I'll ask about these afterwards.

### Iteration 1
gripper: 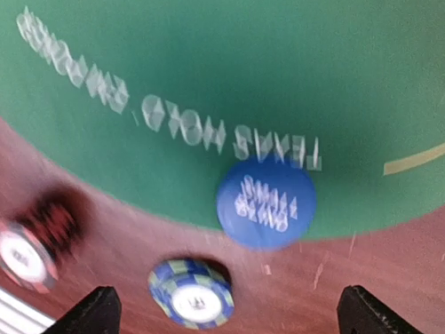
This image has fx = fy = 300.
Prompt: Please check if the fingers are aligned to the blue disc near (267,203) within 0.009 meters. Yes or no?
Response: no


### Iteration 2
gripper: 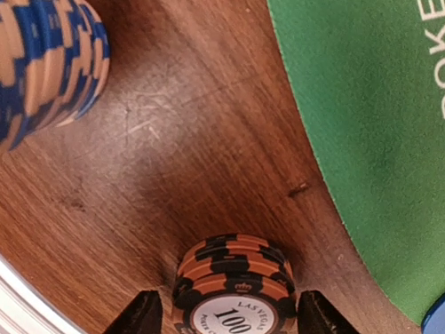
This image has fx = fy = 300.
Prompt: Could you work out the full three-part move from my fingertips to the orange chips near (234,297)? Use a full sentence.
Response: Reaching the orange chips near (234,297) means the fingers travel 0.001 meters right, 0.017 meters up and 0.008 meters back.


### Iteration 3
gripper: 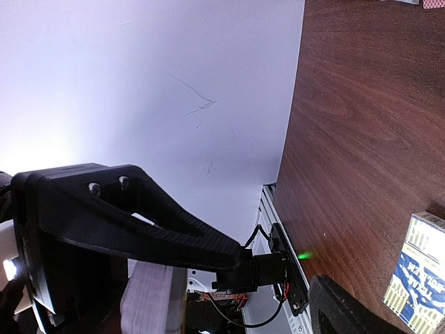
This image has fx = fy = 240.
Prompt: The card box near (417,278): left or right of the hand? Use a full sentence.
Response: The card box near (417,278) is positioned to the gripper's right.

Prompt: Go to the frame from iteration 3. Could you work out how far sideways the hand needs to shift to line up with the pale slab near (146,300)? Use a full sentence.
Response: The left/right gap between the gripper fingers and the pale slab near (146,300) measures 0.028 meters left.

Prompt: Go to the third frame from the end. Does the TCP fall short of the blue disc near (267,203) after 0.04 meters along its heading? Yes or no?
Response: yes

